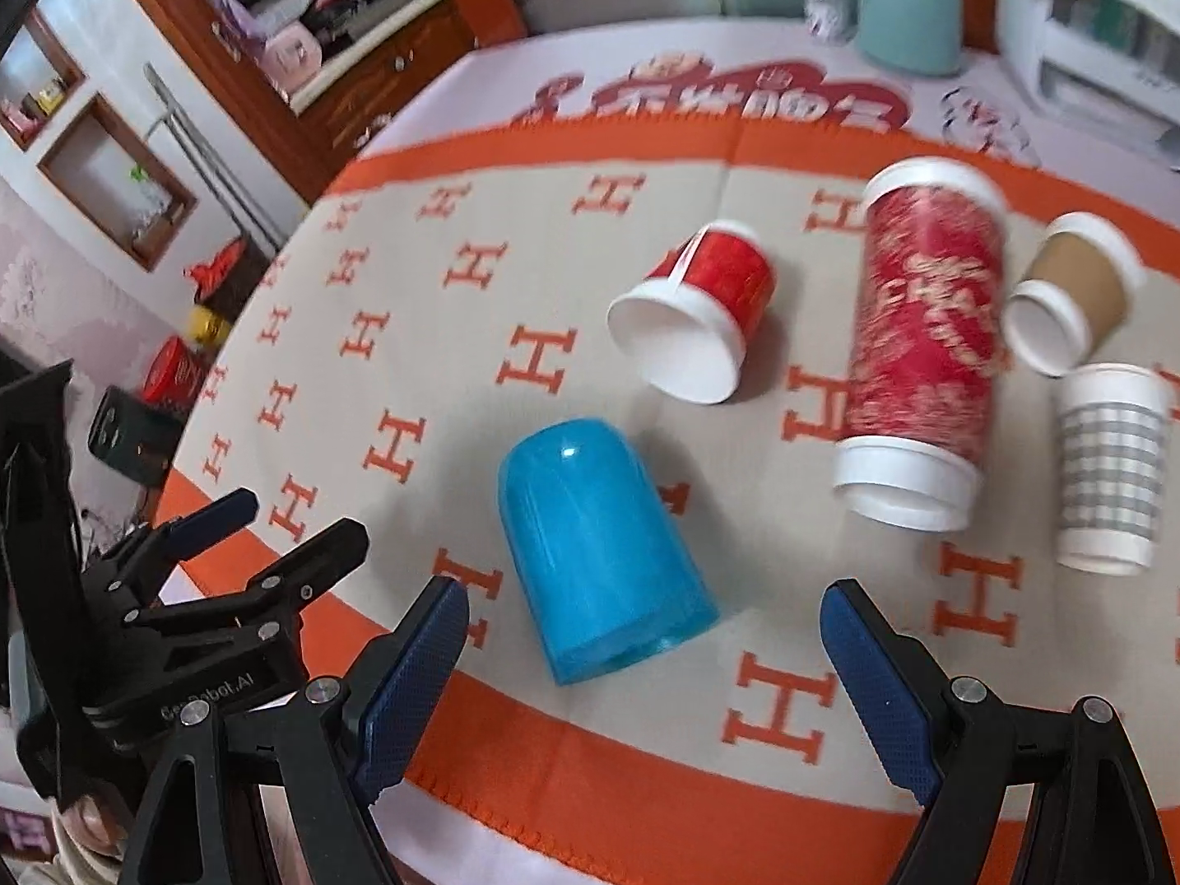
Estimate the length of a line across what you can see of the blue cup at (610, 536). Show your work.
Actual span ~ 6.2 cm
Edge pixels: (518, 576), (667, 513)
Apparent span = sqrt((667 - 518)**2 + (576 - 513)**2) = 162 px
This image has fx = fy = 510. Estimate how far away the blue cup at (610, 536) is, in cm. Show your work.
Depth = focal length * actual span / apparent span = 510 * 6.2 / 162 = 19.5 cm
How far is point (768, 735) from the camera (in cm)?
18.3
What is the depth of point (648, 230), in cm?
30.0
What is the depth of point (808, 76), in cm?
34.3
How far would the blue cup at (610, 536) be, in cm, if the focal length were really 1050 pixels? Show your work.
Depth = focal length * actual span / apparent span = 1050 * 6.2 / 162 = 40.2 cm
